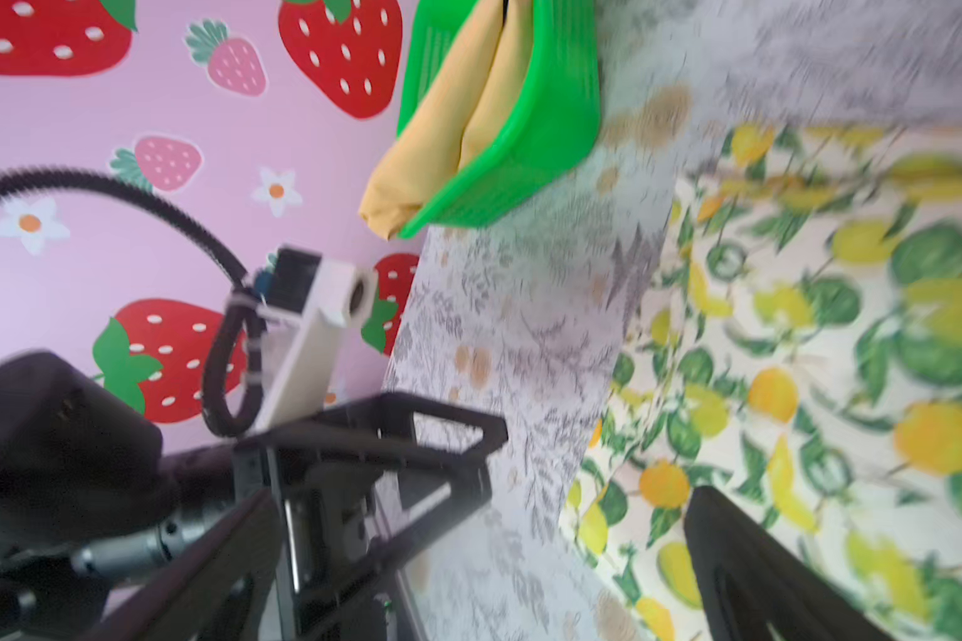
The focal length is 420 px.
Query: Is the lemon skirt at pixel (868, 362) left or right of the robot hand?
Result: Right
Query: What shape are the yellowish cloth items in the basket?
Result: long and rolled, like tubes
Query: Distance from the jaw tips to the lemon skirt at pixel (868, 362) along the approach axis?
Result: 6.6 cm
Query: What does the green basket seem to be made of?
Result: plastic
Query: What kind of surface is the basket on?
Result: a greyish floral-patterned surface
